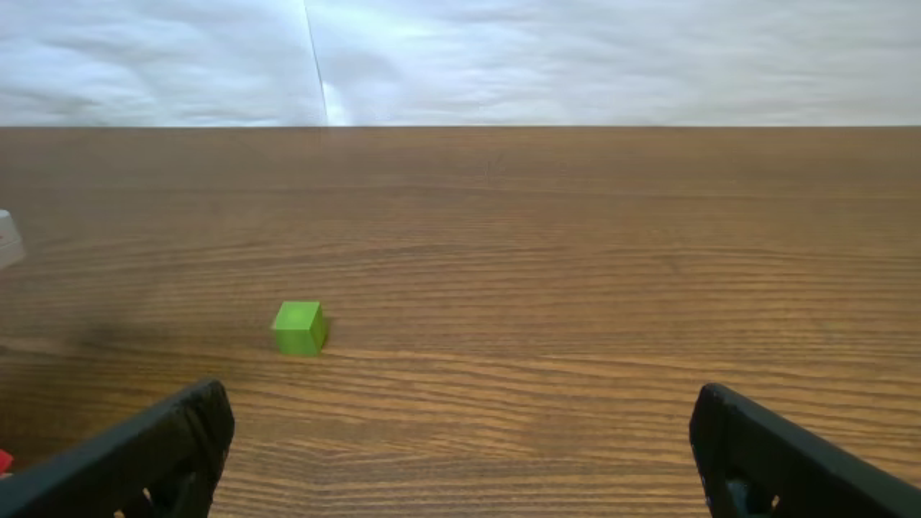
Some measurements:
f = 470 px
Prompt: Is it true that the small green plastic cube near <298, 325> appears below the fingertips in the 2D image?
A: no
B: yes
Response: A

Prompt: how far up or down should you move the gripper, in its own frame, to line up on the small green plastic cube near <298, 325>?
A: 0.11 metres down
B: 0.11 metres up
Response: A

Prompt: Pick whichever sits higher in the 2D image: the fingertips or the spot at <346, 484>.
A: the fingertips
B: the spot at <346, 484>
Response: A

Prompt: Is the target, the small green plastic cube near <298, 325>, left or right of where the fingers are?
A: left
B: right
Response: A

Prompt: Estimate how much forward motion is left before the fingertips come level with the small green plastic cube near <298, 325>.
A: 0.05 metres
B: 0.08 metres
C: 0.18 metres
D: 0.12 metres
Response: C

